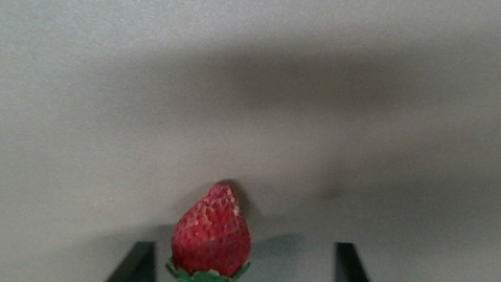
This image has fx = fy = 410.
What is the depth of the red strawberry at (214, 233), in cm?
15.3
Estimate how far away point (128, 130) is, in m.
0.154
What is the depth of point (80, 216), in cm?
16.1
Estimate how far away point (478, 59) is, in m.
0.152
